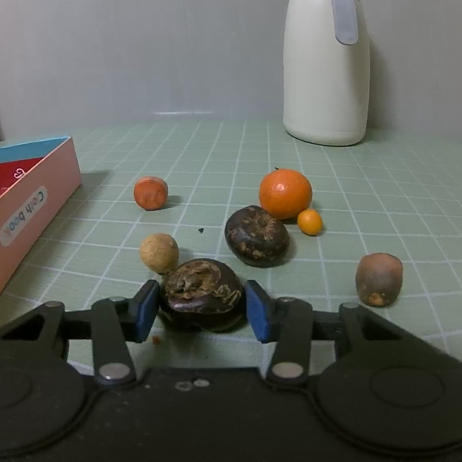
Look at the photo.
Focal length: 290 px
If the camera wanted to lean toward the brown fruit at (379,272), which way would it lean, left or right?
Right.
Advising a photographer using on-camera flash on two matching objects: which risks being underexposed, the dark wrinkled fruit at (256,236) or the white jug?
The white jug.
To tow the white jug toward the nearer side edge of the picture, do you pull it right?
Yes.
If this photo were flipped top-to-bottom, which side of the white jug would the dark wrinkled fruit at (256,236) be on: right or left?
Left.
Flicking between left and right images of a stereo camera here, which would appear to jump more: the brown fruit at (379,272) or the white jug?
The brown fruit.
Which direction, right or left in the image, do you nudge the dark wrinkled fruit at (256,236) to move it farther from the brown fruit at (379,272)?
Left.
